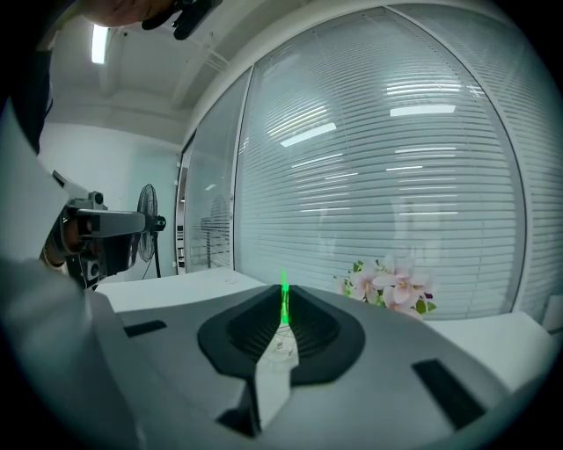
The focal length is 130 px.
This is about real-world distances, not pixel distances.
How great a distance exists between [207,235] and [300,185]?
29.90 inches

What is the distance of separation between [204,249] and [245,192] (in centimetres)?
60.3

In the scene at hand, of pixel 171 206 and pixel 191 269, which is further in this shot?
pixel 171 206

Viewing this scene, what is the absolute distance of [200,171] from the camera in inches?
39.64

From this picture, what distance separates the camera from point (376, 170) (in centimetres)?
31.0

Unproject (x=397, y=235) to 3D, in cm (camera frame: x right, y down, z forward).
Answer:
(29.4, 3.4, 28.0)

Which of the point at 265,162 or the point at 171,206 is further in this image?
the point at 171,206

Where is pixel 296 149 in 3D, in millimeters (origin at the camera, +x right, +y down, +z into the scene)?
(49, -276, 464)

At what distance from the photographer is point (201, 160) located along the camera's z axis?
1.005 metres

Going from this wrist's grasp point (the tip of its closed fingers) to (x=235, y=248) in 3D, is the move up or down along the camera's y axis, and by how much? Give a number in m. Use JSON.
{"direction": "down", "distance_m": 0.081}

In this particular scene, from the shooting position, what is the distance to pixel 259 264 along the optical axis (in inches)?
22.31

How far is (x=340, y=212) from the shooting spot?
14.68 inches

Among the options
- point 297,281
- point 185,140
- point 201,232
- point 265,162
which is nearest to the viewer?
point 297,281

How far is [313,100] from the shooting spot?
413 mm

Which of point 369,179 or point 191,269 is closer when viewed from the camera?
point 369,179

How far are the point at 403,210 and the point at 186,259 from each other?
164.9cm

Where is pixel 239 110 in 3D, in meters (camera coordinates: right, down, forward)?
(-0.286, -0.745, 0.701)

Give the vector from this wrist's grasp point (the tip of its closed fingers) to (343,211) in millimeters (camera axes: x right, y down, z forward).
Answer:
(184, -87, 262)

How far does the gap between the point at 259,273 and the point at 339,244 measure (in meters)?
0.370

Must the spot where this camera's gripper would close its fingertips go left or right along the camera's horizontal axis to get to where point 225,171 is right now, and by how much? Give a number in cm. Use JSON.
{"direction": "left", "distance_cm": 34.0}

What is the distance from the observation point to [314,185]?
0.423 metres

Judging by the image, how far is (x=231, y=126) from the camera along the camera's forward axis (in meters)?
0.740

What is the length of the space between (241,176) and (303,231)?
43.8 cm

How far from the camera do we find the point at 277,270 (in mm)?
511

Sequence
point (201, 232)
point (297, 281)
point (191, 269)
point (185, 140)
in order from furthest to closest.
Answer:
point (185, 140), point (191, 269), point (201, 232), point (297, 281)

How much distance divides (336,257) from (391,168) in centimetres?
30.0

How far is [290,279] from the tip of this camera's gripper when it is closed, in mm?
401
